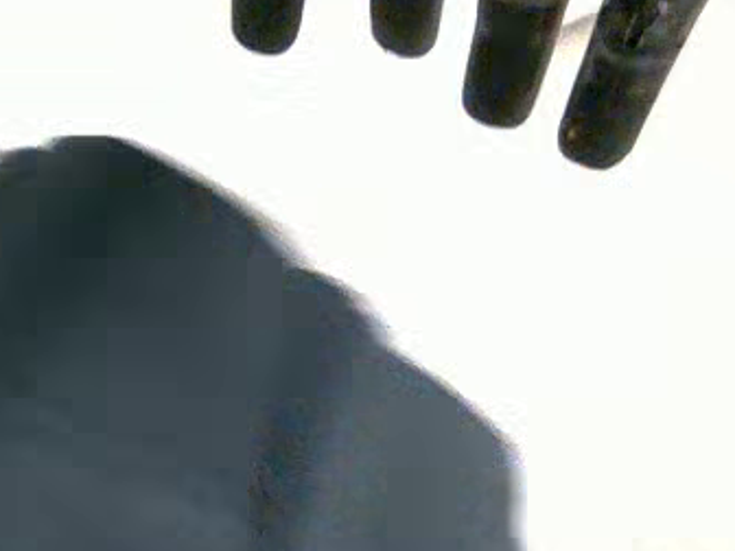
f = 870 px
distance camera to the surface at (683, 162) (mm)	783
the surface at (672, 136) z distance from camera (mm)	801
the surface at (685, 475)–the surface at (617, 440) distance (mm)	57
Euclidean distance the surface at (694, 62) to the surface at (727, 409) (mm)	324
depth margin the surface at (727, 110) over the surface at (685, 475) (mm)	122
